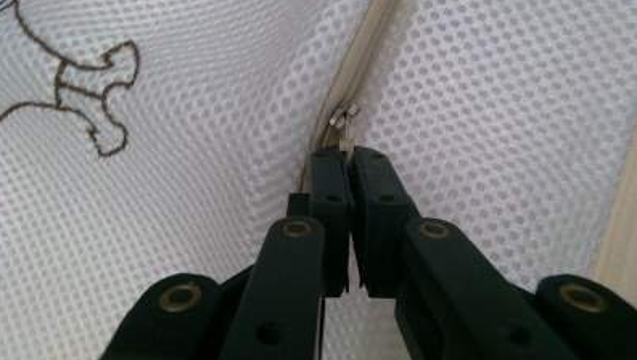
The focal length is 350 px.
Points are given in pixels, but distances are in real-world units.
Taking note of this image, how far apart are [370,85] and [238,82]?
0.046m

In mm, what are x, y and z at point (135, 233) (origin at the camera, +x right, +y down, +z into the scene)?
(-71, 21, 136)

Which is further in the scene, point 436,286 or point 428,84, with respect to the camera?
point 428,84

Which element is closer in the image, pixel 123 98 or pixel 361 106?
pixel 361 106

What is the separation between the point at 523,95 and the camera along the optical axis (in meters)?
0.113

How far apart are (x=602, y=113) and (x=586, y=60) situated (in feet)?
0.061

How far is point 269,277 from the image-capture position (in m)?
0.058

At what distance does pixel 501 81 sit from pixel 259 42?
0.083 meters

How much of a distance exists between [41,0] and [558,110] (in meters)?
0.216

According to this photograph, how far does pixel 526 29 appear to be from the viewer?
0.380 ft

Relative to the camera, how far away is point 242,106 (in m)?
0.119

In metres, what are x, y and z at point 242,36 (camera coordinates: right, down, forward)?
(-0.028, -0.053, 0.128)

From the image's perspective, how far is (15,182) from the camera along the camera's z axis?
15.3cm

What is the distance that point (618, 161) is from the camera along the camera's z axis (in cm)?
11.7

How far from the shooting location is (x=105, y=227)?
139mm

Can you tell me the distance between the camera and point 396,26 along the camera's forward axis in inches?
4.55

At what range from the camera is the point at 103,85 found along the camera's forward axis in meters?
0.143

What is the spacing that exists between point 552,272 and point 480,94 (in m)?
0.060

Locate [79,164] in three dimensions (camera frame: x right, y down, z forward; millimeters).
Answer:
(-102, -7, 148)

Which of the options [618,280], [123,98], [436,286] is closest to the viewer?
[436,286]

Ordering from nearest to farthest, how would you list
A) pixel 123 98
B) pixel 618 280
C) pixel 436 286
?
pixel 436 286, pixel 618 280, pixel 123 98

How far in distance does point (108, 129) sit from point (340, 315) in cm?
11.8

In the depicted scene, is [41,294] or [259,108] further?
[41,294]
